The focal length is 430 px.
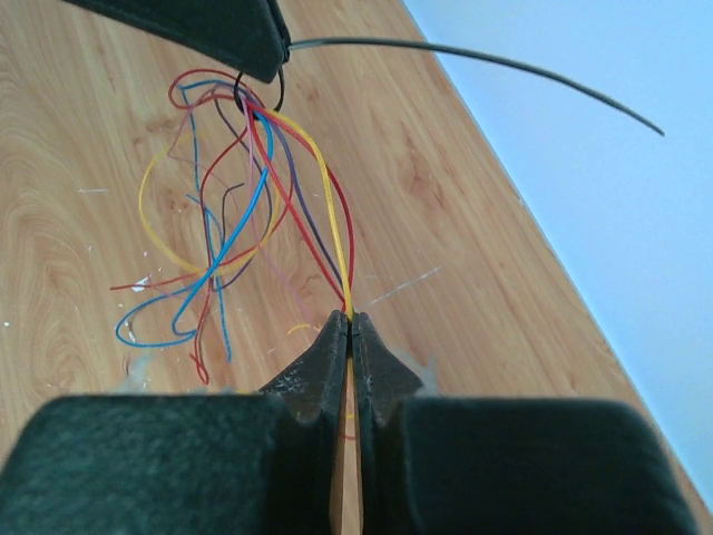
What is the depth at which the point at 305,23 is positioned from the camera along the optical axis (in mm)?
574

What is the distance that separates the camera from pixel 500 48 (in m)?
0.591

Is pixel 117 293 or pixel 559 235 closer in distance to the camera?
pixel 117 293

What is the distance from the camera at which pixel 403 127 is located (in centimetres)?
55.6

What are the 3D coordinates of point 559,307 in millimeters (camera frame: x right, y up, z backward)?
(250, -51, -521)

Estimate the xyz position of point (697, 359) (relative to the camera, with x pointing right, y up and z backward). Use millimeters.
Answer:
(375, -103, -467)

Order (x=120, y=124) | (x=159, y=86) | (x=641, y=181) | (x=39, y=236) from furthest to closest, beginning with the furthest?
(x=641, y=181)
(x=159, y=86)
(x=120, y=124)
(x=39, y=236)

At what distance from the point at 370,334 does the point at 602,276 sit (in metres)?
0.517

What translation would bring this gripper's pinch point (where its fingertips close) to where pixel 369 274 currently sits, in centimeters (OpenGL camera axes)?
(2.2, 1.0, -28.4)

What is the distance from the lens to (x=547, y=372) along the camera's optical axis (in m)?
0.467

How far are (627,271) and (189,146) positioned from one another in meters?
0.507

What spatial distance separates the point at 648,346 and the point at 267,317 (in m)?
0.446

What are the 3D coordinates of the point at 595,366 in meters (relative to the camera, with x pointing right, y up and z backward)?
(0.282, -0.118, -0.501)

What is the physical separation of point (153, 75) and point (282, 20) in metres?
0.359

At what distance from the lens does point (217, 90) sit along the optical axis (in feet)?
1.516

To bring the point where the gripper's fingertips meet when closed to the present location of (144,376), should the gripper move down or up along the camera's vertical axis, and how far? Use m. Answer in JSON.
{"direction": "down", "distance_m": 0.062}

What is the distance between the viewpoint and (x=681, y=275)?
464mm

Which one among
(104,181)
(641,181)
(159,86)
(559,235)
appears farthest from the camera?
(559,235)

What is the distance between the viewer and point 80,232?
34.1cm

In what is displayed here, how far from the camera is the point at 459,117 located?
0.616 metres

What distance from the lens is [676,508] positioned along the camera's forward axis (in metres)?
0.029

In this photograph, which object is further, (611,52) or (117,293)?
(611,52)

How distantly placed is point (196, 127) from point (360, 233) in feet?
0.640

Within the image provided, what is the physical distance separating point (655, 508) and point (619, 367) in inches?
22.91

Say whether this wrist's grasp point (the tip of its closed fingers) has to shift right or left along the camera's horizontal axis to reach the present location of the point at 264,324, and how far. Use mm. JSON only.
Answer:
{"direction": "left", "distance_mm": 69}

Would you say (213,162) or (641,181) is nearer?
(213,162)

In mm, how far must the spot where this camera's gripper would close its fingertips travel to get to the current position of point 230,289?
241
